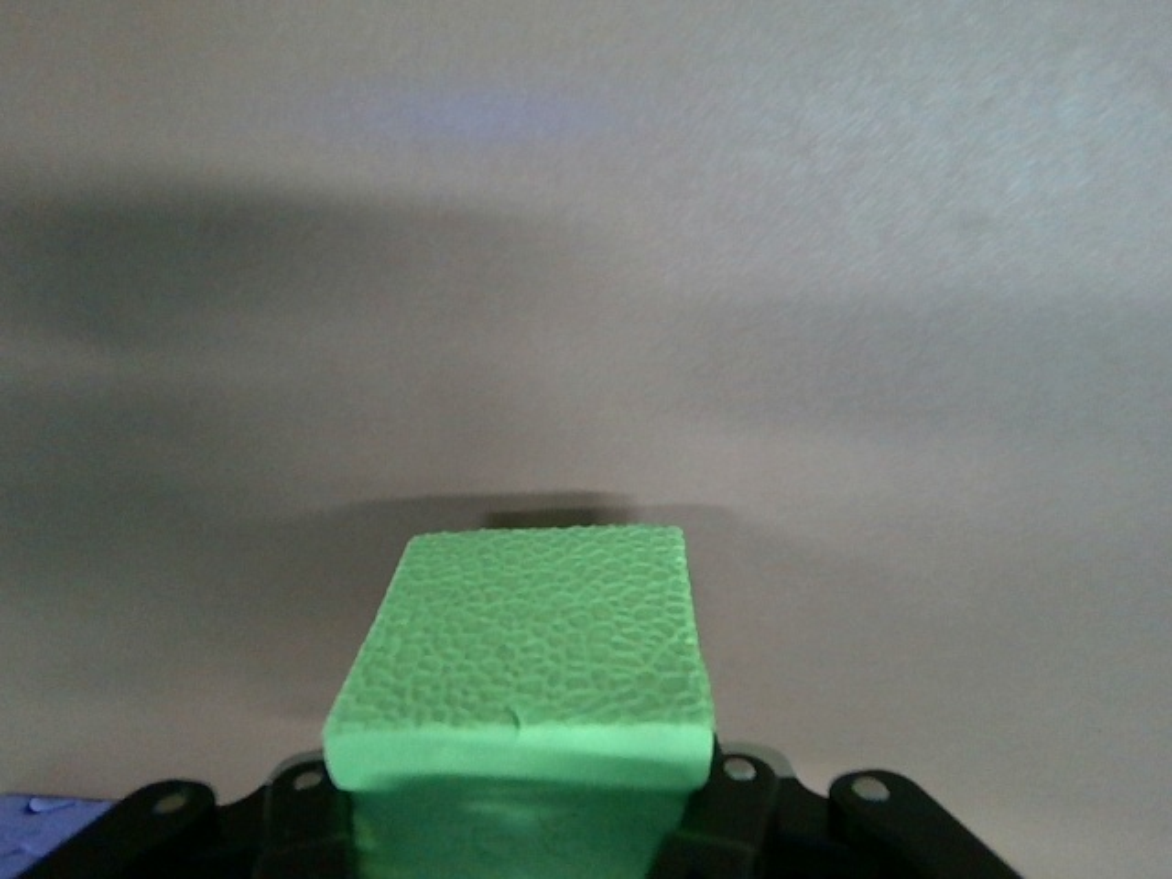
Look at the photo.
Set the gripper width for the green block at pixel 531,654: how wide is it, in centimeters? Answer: Approx. 5.6 cm.
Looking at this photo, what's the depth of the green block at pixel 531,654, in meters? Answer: Approx. 0.114 m.
